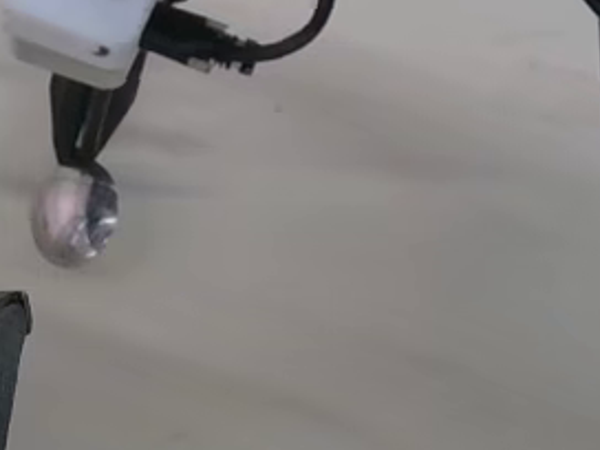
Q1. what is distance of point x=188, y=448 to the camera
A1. Close to 0.290 m.

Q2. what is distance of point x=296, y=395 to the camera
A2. Close to 0.312 m.

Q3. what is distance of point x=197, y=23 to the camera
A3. Close to 0.303 m.

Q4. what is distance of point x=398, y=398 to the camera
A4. Close to 0.318 m.

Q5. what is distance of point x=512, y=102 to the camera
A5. Close to 0.474 m.

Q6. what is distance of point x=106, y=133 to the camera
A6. Close to 0.356 m.

